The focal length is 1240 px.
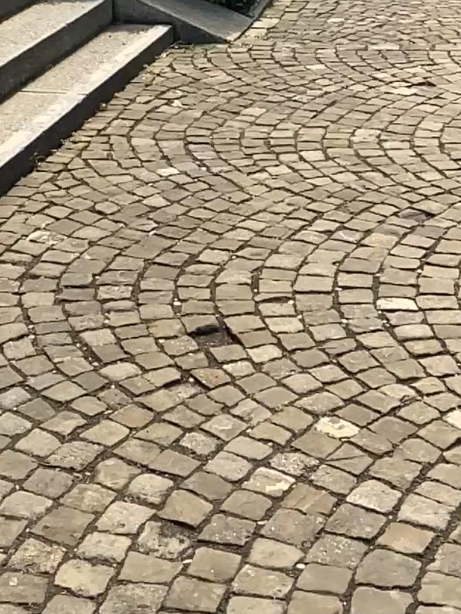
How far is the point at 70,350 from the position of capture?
3181 millimetres

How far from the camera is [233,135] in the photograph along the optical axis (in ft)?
15.9

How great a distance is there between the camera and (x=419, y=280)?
3522mm

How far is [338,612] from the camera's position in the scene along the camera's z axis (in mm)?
2265

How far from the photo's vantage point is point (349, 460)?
2709mm

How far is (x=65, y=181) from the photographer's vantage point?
14.0 feet

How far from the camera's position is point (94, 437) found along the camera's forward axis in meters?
2.81

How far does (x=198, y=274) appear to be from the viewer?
3592 mm
